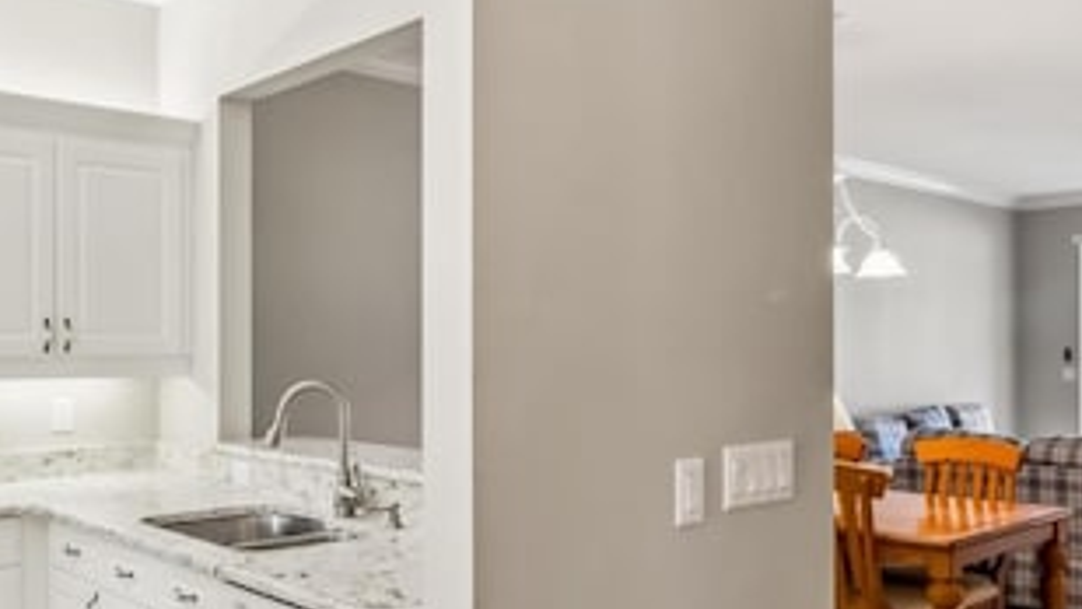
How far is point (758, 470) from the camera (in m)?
2.002
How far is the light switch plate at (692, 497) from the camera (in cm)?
187.6
